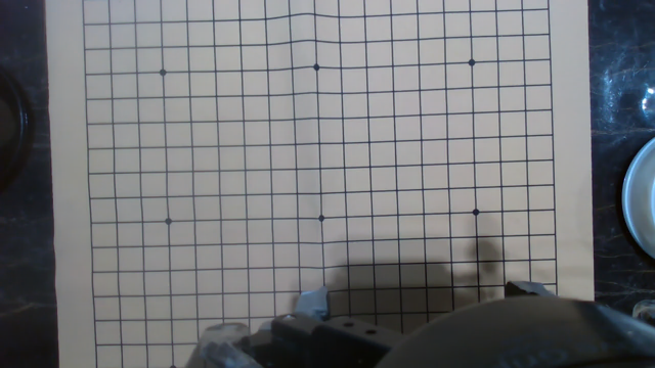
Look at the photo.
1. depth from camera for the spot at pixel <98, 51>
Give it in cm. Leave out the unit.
42.2
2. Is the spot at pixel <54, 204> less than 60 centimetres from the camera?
Yep
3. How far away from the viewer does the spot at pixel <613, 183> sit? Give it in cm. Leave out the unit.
41.6
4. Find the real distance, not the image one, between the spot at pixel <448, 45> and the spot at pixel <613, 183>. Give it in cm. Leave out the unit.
19.2
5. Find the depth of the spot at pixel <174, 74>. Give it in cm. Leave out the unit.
42.1
